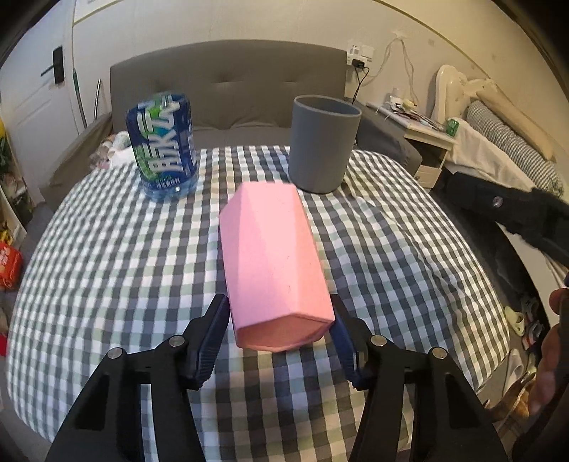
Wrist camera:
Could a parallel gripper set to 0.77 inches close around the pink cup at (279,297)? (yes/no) no
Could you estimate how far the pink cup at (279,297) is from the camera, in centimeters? approximately 9.3 centimeters
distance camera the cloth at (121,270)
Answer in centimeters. approximately 16.0 centimeters
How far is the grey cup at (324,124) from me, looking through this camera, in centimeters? approximately 17.6 centimeters
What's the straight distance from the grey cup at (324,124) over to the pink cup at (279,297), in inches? approximately 6.4 inches
